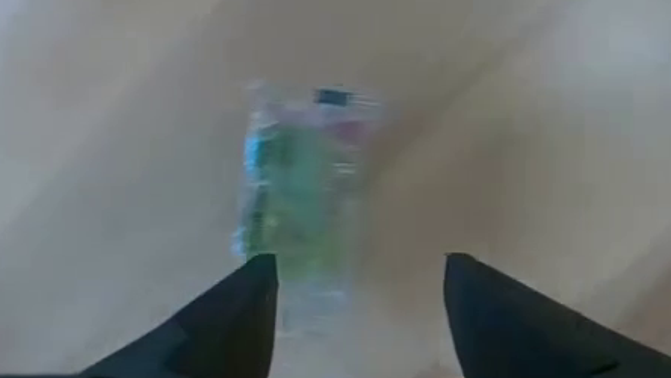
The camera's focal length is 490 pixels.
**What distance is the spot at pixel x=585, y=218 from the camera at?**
0.14 m

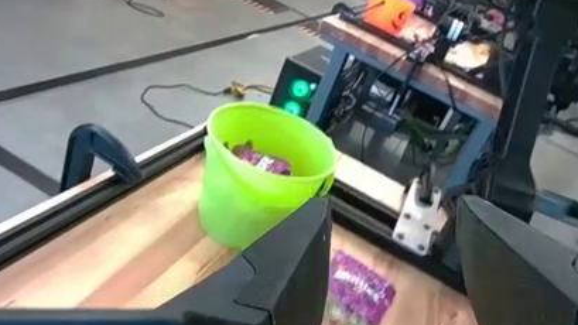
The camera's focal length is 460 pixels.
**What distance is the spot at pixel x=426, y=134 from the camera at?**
2.71 m

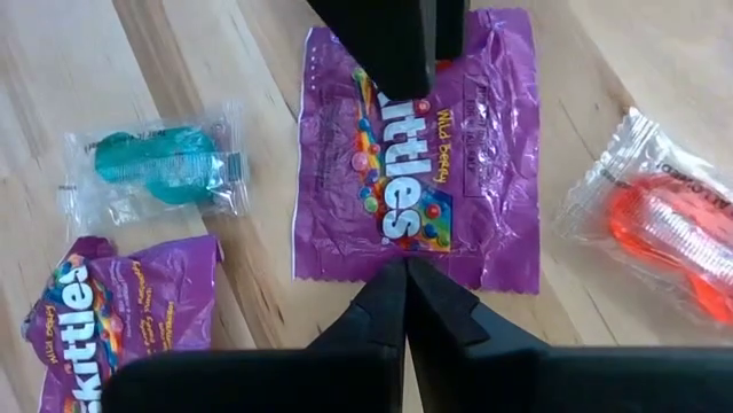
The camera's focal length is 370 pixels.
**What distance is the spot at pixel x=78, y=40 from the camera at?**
0.14 m

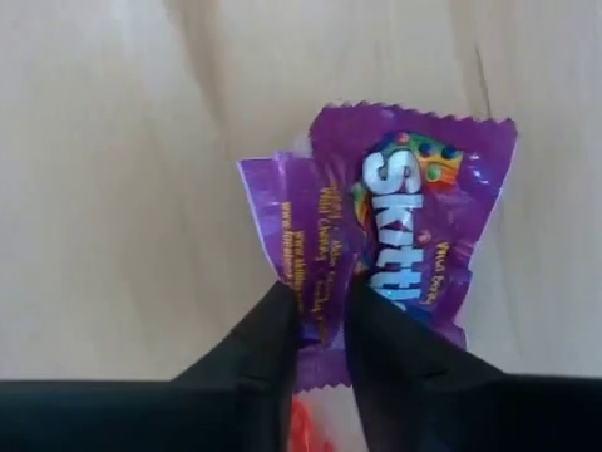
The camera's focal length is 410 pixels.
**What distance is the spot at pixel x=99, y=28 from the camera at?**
0.09 m

